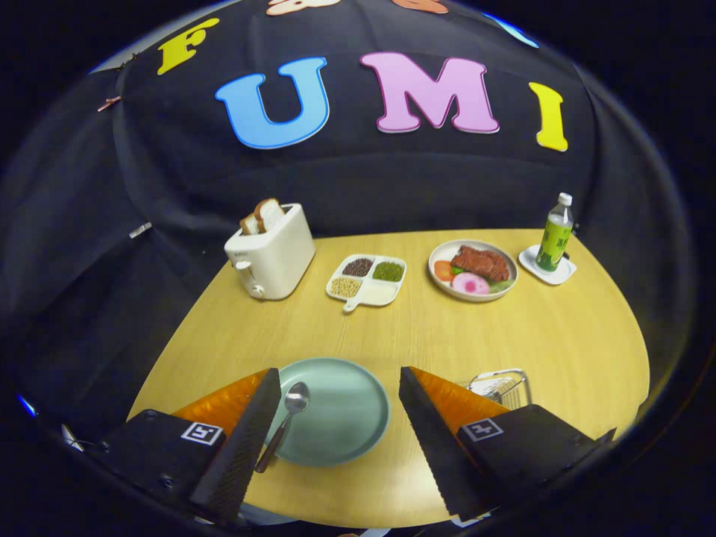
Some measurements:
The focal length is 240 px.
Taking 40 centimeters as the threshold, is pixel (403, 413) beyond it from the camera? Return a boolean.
false

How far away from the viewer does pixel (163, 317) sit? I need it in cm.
roughly 74.0 centimeters

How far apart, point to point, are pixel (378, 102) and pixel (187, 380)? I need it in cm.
roughly 83.5 centimeters

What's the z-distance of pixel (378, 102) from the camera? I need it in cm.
roughly 47.6 centimeters

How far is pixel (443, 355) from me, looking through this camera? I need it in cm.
roughly 34.5 centimeters

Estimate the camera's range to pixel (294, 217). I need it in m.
roughly 0.550 meters

